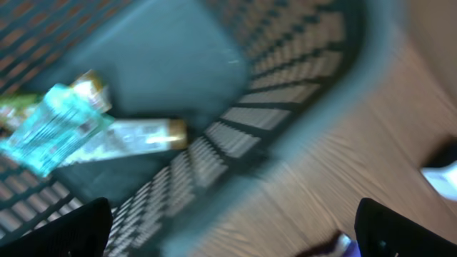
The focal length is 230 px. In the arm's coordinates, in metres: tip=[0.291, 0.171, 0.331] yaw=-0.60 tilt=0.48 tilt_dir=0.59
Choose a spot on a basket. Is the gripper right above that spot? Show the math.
Basket: at (253, 67)
Going straight down, the gripper lands at: (194, 145)
Offset right in the image ≈ 0.096 m
Offset up in the image ≈ 0.135 m
Image right, in the arm's axes = (cos(yaw), sin(yaw)) = (cos(-0.60), sin(-0.60)) = (0.825, -0.565)
Image up, in the arm's axes = (-sin(yaw), cos(yaw)) = (0.565, 0.825)
Move = offset right × image right + offset up × image up = 0.096 × (0.825, -0.565) + 0.135 × (0.565, 0.825) = (0.155, 0.057) m
Goal = tip + move = (0.291, 0.171) + (0.155, 0.057) = (0.446, 0.228) m
Distance to move = √(0.155² + 0.057²) = 0.165 m
Lined up (within 0.02 m)? 0.165 ≥ 0.02, so no
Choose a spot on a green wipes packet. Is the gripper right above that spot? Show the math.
Green wipes packet: at (66, 121)
Going straight down, the gripper lands at: (194, 145)
Offset right in the image ≈ -0.177 m
Offset up in the image ≈ 0.039 m
Image right, in the arm's axes = (cos(yaw), sin(yaw)) = (cos(-0.60), sin(-0.60)) = (0.825, -0.565)
Image up, in the arm's axes = (-sin(yaw), cos(yaw)) = (0.565, 0.825)
Move = offset right × image right + offset up × image up = -0.177 × (0.825, -0.565) + 0.039 × (0.565, 0.825) = (-0.124, 0.132) m
Goal = tip + move = (0.291, 0.171) + (-0.124, 0.132) = (0.167, 0.303) m
Distance to move = √((-0.124)² + 0.132²) = 0.181 m
Lined up (within 0.02 m)? 0.181 ≥ 0.02, so no
